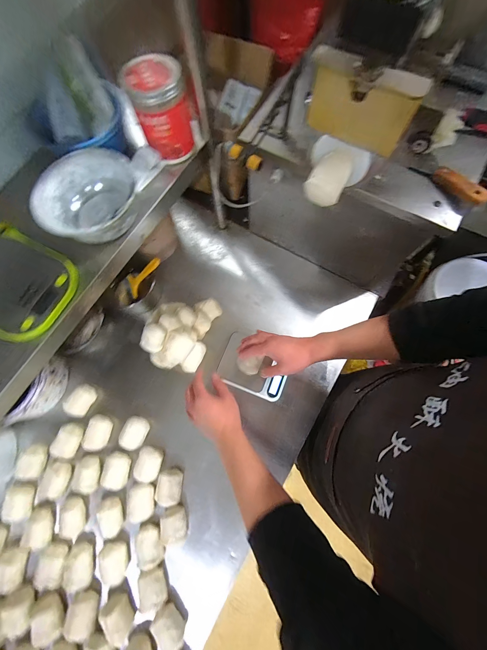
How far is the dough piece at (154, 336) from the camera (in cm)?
61.0
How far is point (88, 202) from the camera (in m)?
0.402
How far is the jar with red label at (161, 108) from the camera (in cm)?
43.8
